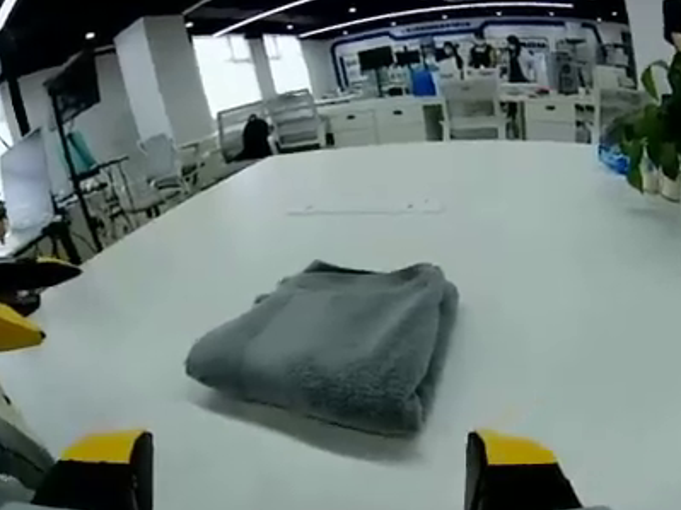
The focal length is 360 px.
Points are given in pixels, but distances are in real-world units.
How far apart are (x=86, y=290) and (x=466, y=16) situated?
7183 mm

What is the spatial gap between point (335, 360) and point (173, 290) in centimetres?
33.7

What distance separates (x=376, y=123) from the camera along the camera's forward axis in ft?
9.190

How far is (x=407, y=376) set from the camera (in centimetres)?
22.9

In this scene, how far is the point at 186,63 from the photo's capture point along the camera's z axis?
4.060 metres

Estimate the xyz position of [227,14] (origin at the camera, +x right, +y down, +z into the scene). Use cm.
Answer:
(-166.8, -391.9, 465.0)

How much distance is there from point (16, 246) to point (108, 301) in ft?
1.340

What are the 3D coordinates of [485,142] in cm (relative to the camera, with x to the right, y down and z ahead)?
(44.7, -34.3, 100.0)

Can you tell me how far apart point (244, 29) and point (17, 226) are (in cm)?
631.7

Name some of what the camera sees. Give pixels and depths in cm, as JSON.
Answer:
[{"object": "towel", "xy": [331, 341], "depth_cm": 27.5}]

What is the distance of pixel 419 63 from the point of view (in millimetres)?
5430

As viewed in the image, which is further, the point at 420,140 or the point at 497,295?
the point at 420,140

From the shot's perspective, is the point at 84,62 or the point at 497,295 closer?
the point at 497,295

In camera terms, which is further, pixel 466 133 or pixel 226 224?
pixel 466 133

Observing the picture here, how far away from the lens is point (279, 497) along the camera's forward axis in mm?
196

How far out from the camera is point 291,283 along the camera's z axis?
0.383m

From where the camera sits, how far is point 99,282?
1.870 feet

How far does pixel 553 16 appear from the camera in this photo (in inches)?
182.29
